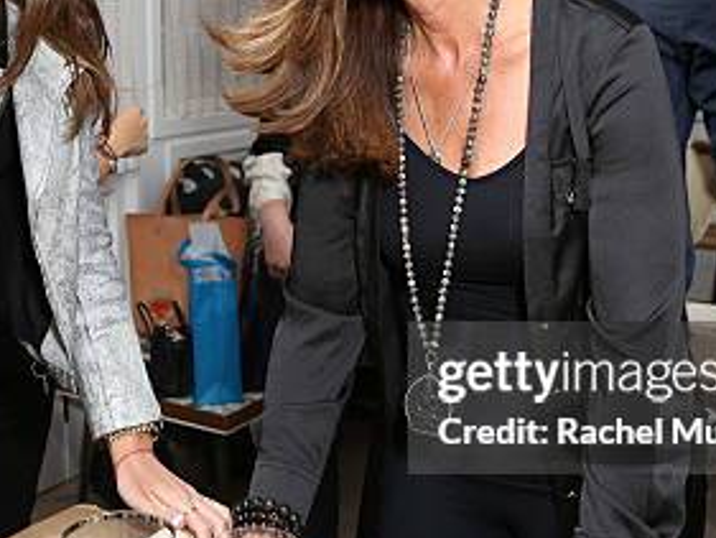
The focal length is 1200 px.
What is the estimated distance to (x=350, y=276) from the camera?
5.06 feet

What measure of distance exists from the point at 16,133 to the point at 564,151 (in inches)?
26.2

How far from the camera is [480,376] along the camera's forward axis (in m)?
1.52

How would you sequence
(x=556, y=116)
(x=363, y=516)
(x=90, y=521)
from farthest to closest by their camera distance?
1. (x=363, y=516)
2. (x=556, y=116)
3. (x=90, y=521)

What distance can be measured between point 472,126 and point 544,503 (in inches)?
18.1

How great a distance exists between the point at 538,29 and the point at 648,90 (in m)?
0.14

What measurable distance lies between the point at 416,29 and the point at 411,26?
0.01 meters

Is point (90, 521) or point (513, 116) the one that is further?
point (513, 116)

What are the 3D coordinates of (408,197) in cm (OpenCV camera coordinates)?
(6, -9, 148)

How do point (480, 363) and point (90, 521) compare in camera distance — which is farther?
point (480, 363)

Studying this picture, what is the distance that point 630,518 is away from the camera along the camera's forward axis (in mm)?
1279

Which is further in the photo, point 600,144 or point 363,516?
point 363,516

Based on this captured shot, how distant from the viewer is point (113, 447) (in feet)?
4.82

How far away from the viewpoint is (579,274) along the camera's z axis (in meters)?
1.42

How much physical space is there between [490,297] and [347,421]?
3080mm

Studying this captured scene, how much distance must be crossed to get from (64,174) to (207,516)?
0.47 m

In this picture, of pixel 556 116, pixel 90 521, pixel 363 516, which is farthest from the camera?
pixel 363 516

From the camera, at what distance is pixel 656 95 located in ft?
4.40

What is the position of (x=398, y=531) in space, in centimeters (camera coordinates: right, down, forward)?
(5, 33, 156)

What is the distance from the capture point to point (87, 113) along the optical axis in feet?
5.04

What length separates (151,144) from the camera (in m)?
4.21

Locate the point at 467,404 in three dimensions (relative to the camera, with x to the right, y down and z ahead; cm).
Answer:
(14, 17, 154)

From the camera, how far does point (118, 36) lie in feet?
13.0
